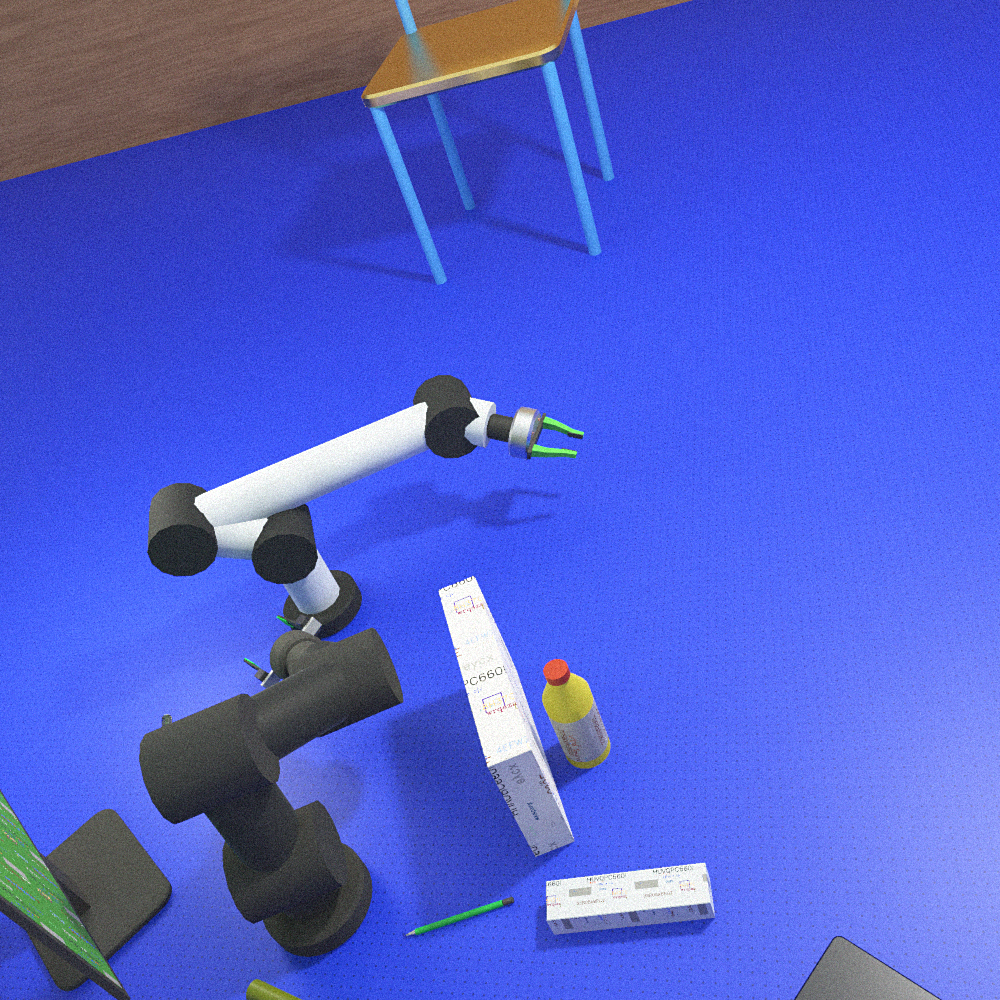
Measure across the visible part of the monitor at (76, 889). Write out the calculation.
Real size ≈ 23.7 cm
Endpoints: (59, 988), (90, 818)
Size in the image = √((90 − 59)² + (988 − 818)²) = 173 px
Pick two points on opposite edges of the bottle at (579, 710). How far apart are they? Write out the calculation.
Real size ≈ 5.6 cm
Endpoints: (551, 722), (595, 704)
Size in the image = √((595 − 551)² + (722 − 704)²) = 48 px
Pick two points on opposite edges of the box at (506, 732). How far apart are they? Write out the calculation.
Real size ≈ 34.3 cm
Endpoints: (455, 583), (547, 851)
Size in the image = √((547 − 455)² + (851 − 583)²) = 283 px
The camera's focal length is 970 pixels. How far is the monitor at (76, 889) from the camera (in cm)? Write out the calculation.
Depth = focal length × real size / size in the image = 970 × 23.7 / 173 = 132.9 cm
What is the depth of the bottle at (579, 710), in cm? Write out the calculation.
Depth = focal length × real size / size in the image = 970 × 5.6 / 48 = 113.2 cm
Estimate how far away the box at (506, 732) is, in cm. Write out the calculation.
Depth = focal length × real size / size in the image = 970 × 34.3 / 283 = 117.6 cm
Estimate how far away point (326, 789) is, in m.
1.320
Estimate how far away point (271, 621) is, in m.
1.608
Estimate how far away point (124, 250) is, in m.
3.164
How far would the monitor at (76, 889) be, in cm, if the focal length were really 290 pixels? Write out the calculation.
Depth = focal length × real size / size in the image = 290 × 23.7 / 173 = 39.7 cm
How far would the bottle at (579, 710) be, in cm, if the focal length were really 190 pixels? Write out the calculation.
Depth = focal length × real size / size in the image = 190 × 5.6 / 48 = 22.2 cm
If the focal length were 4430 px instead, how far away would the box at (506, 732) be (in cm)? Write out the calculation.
Depth = focal length × real size / size in the image = 4430 × 34.3 / 283 = 536.9 cm
